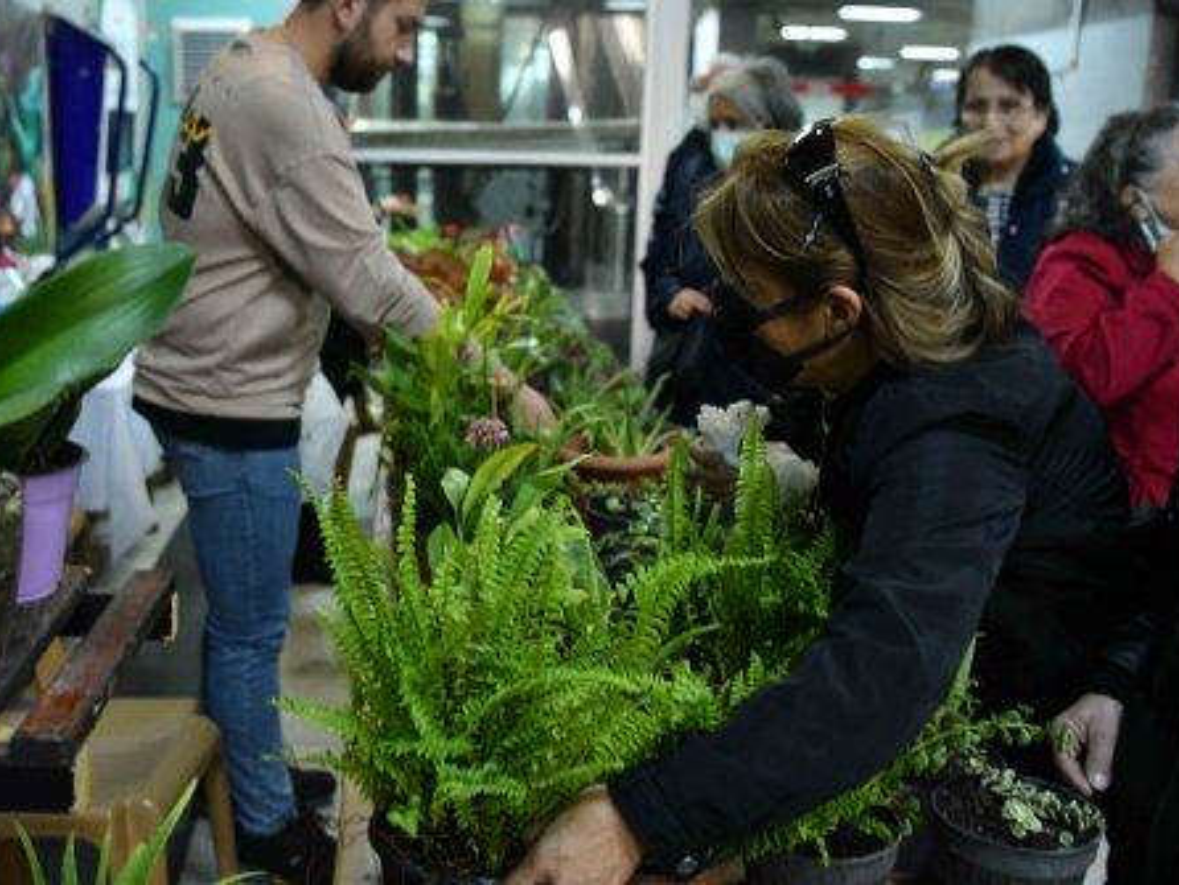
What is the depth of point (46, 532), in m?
0.947
